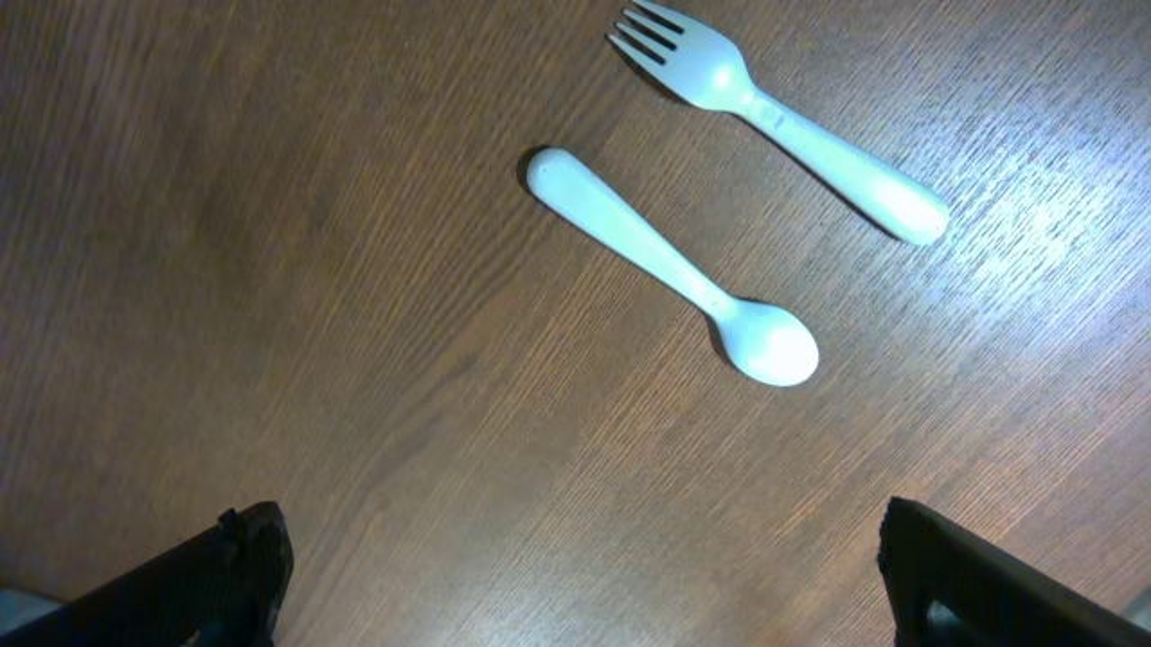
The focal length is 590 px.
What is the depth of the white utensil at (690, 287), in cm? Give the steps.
Real size ≈ 15.5 cm
Opposite edges: (527, 169), (809, 373)
Size in the image = √((809 - 527)² + (373 - 169)²) = 348 px
Depth = focal length × real size / size in the image = 590 × 15.5 / 348 = 26.3 cm
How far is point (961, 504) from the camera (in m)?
0.298
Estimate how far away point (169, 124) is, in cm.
23.9
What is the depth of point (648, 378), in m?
0.275
